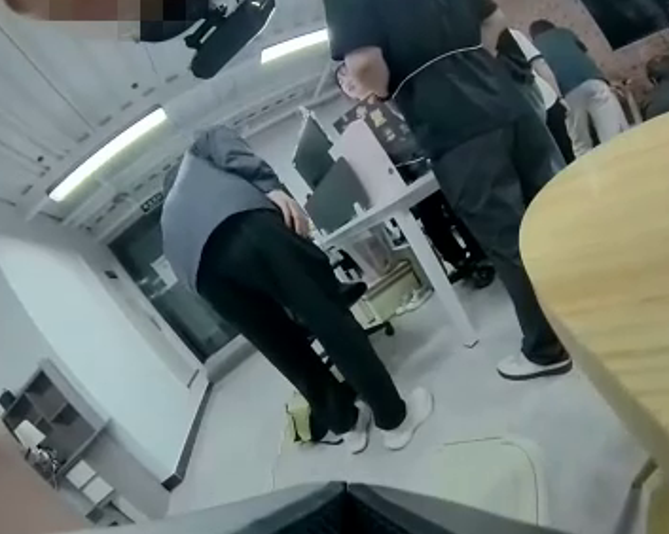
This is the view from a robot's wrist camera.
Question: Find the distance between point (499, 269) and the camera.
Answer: 791 mm

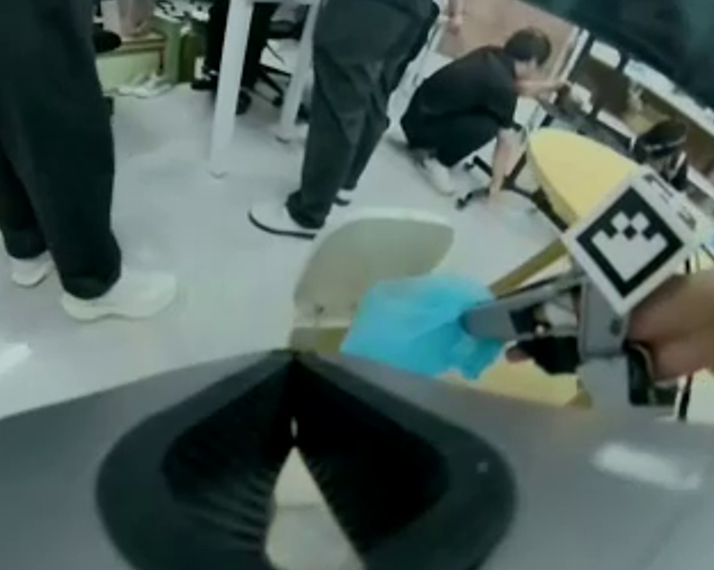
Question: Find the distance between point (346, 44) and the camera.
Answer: 713 mm

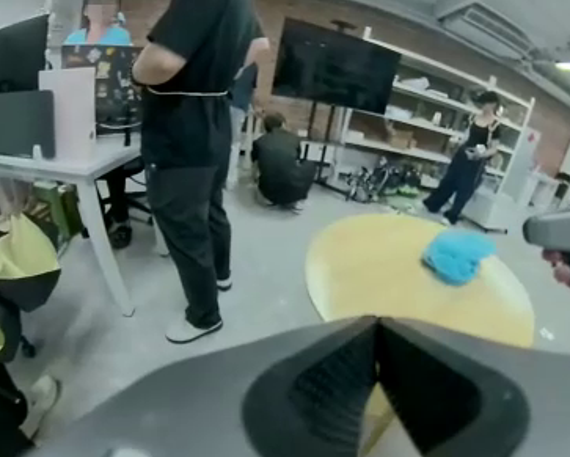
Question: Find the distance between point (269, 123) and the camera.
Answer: 2131 mm

